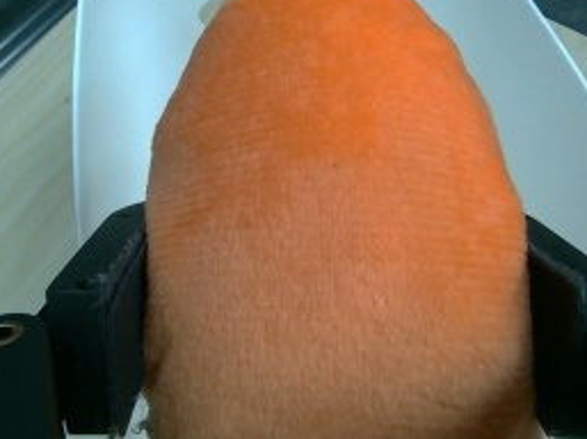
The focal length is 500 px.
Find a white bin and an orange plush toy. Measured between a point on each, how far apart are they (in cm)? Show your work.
White bin: at (574, 145), depth: about 19.7 cm
Orange plush toy: at (332, 227), depth: about 6.7 cm
Gap in the image plane: about 11.6 cm
Depth gap = 19.7 - 6.7 = 13.0 cm
Total distance = sqrt(gap in the image plane^2 + depth gap^2) = sqrt(11.6^2 + 13.0^2) = 17.4 cm
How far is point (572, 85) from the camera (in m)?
0.19
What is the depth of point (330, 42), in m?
0.07
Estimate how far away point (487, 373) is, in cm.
6.8
